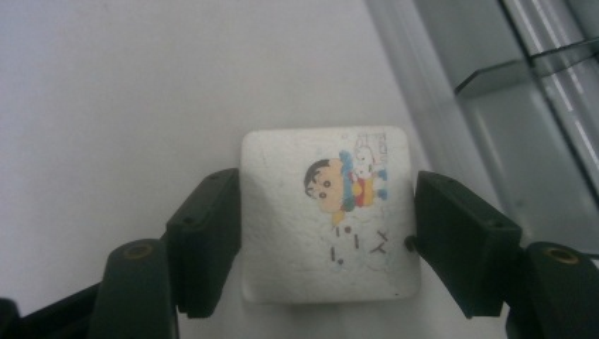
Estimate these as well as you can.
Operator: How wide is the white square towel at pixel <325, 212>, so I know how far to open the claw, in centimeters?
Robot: 4.9 centimeters
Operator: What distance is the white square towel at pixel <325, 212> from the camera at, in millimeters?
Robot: 86 millimeters
